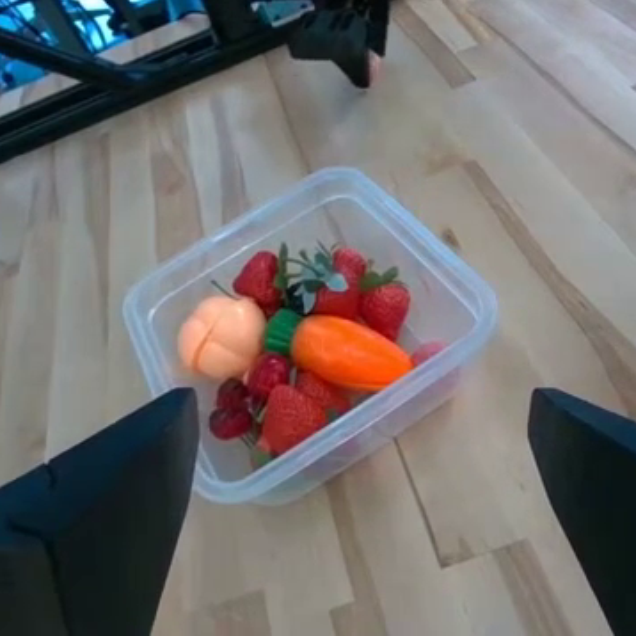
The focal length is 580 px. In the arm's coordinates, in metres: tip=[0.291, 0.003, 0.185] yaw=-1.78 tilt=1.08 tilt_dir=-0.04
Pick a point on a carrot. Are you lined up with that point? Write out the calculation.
Carrot: at (334, 349)
Where the gripper would land if lowered vertically: (482, 630)
Offset right in the picture ≈ -0.054 m
Offset up in the picture ≈ 0.136 m
Picture right, in the arm's axes = (cos(yaw), sin(yaw)) = (cos(-1.78), sin(-1.78)) = (-0.208, -0.978)
Picture up, in the arm's axes = (-sin(yaw), cos(yaw)) = (0.978, -0.208)
Move = offset right · picture right + offset up · picture up = -0.054 · (-0.208, -0.978) + 0.136 · (0.978, -0.208) = (0.144, 0.025) m
Goal = tip + move = (0.291, 0.003) + (0.144, 0.025) = (0.435, 0.028) m
Length of the move = √(0.144² + 0.025²) = 0.146 m
Lined up (within 0.02 m)? 0.146 ≥ 0.02, so no
